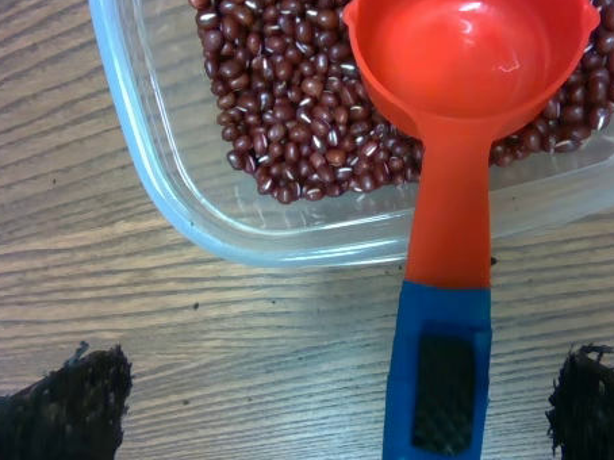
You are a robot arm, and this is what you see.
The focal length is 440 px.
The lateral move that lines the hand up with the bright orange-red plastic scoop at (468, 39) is 4 cm to the right.
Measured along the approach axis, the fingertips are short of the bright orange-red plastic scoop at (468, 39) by 8 cm.
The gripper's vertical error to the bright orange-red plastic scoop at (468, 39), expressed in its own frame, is 6 cm up.
